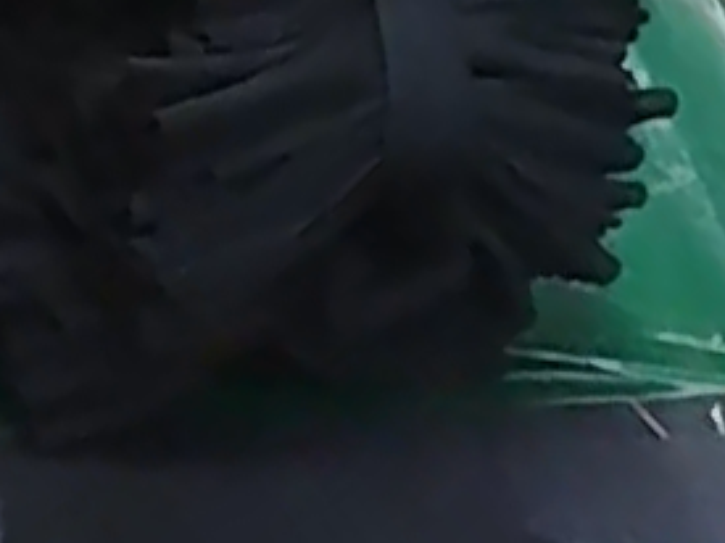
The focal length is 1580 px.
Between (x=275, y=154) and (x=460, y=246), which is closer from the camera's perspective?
(x=275, y=154)

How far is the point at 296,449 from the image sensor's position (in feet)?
1.757

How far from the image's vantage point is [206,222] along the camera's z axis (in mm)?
458

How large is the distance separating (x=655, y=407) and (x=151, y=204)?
21.7 cm

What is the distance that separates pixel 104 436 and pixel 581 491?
163mm

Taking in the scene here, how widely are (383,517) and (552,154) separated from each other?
13.1 centimetres

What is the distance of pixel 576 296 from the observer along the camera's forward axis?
610 millimetres

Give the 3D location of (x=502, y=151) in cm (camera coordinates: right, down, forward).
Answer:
(4.4, -3.7, 49.5)

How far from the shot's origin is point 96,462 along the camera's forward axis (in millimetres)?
523

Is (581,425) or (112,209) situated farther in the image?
(581,425)

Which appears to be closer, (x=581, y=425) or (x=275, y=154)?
(x=275, y=154)

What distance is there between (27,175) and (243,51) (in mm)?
101

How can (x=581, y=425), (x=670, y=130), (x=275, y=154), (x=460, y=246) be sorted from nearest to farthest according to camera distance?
(x=275, y=154) < (x=460, y=246) < (x=581, y=425) < (x=670, y=130)

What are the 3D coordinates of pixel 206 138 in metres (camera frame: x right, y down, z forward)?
(-0.045, -0.038, 0.451)

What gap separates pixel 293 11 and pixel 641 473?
0.698 ft

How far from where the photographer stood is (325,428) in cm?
53.7

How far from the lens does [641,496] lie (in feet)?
1.796

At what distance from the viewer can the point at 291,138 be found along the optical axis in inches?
17.97

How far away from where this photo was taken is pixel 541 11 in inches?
19.25

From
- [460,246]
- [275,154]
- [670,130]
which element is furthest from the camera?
[670,130]

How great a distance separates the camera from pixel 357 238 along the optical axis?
1.636 feet

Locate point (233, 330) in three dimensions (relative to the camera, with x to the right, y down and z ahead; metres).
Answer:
(-0.041, 0.019, 0.502)

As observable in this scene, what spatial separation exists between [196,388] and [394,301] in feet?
0.235
